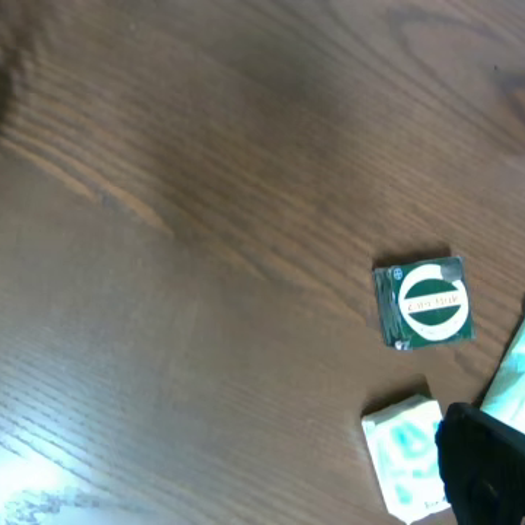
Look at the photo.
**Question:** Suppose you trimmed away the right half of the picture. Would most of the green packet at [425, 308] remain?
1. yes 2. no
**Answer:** 2

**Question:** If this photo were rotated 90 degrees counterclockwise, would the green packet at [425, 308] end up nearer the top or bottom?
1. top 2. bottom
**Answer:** 1

